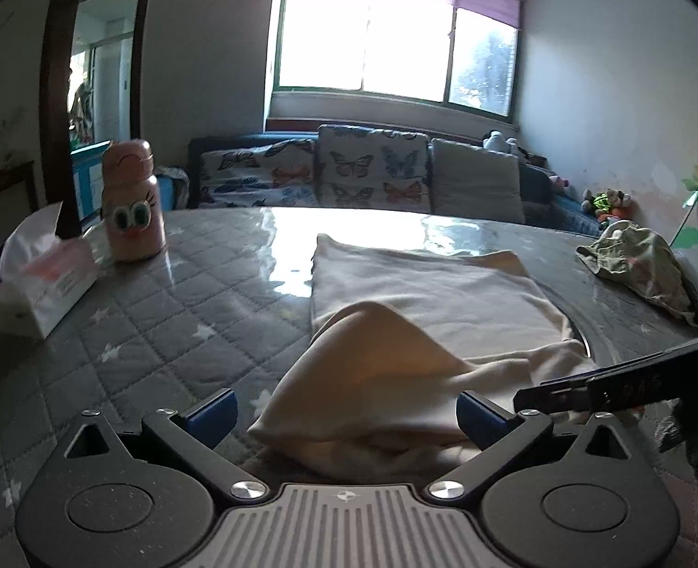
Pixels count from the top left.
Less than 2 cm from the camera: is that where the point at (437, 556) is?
no
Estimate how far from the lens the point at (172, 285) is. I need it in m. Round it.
0.33 m
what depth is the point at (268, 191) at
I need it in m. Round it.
1.58 m
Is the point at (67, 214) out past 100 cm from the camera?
yes
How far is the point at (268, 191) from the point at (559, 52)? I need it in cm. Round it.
242 cm
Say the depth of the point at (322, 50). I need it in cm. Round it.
220 cm
